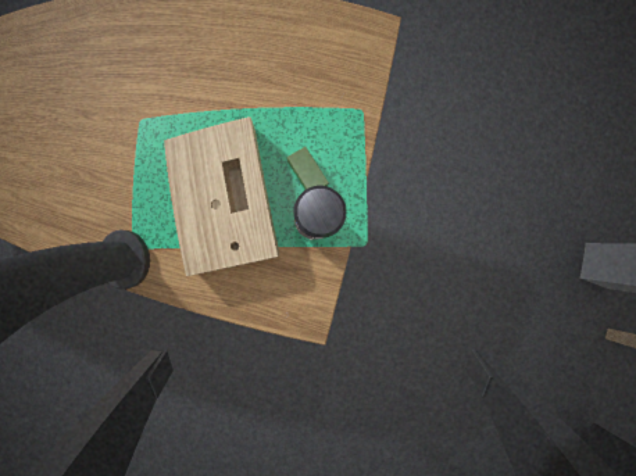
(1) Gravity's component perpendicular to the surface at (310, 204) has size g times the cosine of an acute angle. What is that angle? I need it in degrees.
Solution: 0
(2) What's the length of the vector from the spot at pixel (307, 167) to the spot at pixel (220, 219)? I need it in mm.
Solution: 135
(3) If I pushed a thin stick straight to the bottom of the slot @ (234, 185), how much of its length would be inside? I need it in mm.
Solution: 42
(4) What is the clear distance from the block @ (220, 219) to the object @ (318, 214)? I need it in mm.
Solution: 30
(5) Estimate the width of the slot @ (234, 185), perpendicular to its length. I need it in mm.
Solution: 24
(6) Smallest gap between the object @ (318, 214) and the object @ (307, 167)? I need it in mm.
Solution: 7
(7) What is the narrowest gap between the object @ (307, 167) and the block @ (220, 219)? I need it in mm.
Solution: 37
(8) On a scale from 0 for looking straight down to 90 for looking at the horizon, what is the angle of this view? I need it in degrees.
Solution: 4
